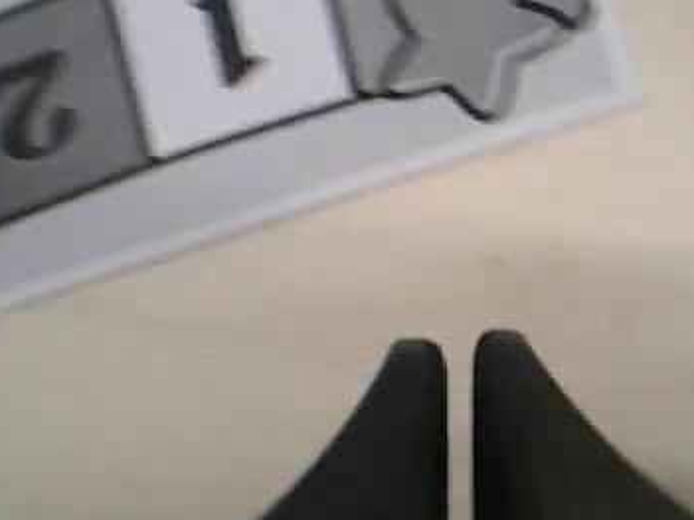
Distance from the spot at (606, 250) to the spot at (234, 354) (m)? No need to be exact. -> roughly 0.08 meters
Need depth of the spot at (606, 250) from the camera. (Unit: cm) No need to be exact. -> 20 centimeters or so.
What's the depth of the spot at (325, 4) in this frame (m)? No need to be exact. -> I'd say 0.21 meters.
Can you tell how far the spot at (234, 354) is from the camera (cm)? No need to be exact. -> I'd estimate 21 centimeters.
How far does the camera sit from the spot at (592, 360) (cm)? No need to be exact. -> Somewhere near 20 centimeters.
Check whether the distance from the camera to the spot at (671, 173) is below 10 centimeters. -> no
